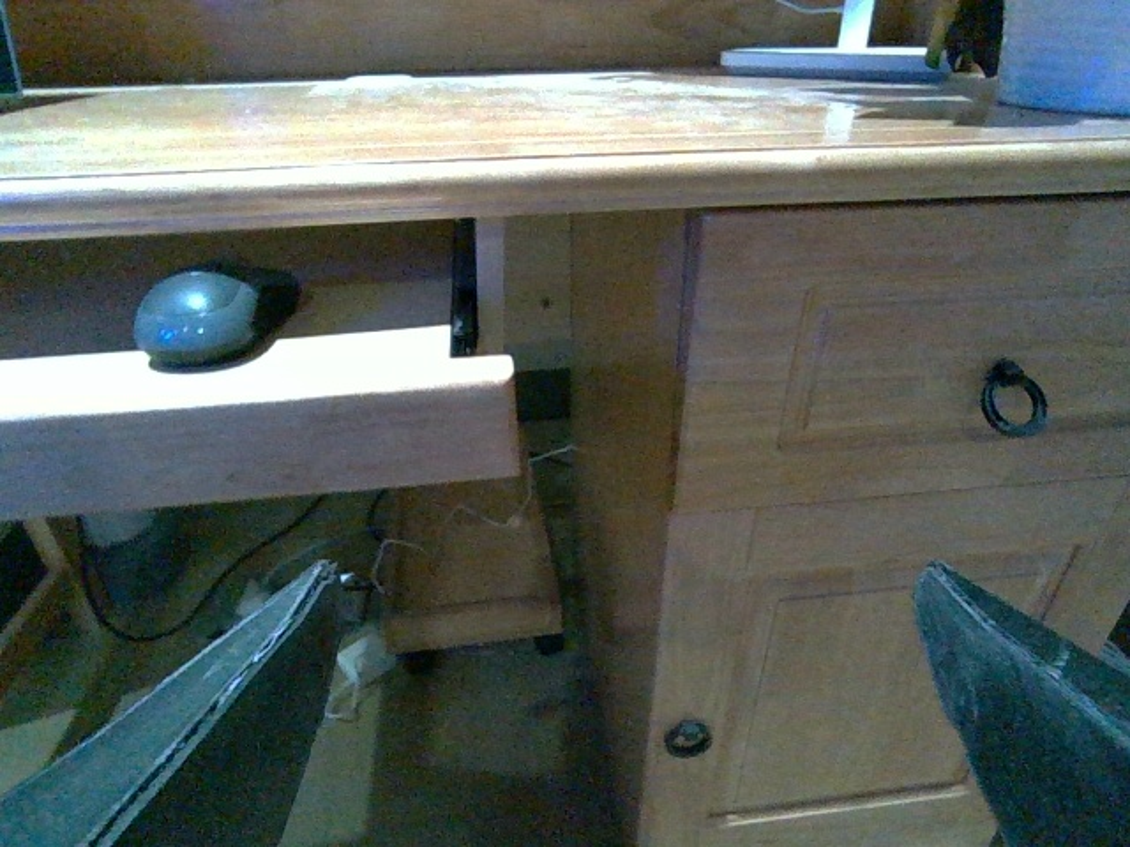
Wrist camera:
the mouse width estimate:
7 cm
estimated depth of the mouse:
30 cm
